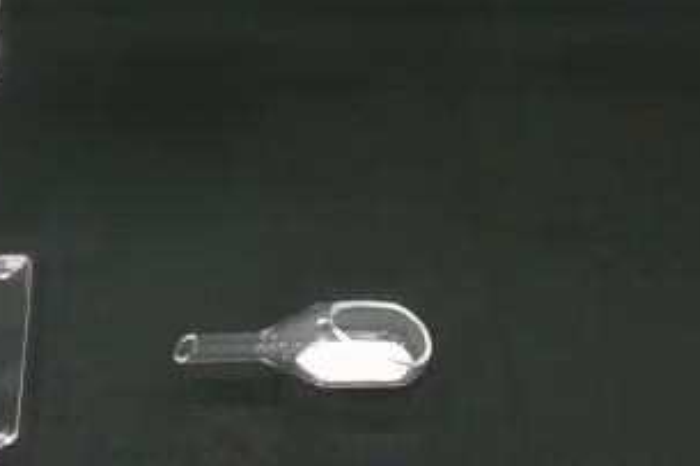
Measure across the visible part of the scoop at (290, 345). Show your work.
True size ≈ 10.8 cm
Edges: (175, 345), (432, 345)
Size in pixels = 432 − 175 = 257 px
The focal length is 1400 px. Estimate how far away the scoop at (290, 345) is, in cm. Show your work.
Distance = focal length × true size ÷ size in pixels = 1400 × 10.8 ÷ 257 = 58.8 cm
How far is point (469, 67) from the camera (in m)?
0.74
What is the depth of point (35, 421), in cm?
55.9
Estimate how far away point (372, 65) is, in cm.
73.5
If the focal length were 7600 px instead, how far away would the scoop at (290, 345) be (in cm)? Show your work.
Distance = focal length × true size ÷ size in pixels = 7600 × 10.8 ÷ 257 = 319.4 cm
